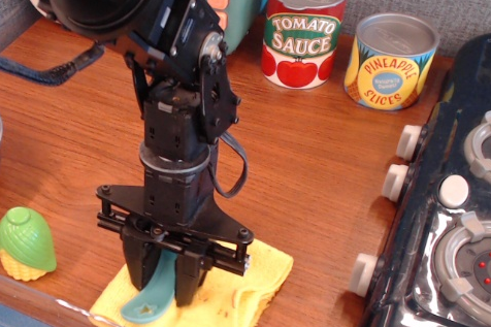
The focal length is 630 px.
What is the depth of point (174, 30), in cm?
27.1
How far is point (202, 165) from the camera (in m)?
0.340
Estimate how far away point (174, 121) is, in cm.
32.4
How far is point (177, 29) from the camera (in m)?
0.271
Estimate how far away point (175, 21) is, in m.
0.272
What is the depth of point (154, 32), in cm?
25.9
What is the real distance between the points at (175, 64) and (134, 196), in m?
0.131
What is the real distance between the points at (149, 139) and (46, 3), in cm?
10.4
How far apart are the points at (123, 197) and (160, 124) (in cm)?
7.3
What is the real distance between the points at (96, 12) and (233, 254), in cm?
19.2
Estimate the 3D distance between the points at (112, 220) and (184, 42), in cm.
15.6
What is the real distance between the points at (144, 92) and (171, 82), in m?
0.016
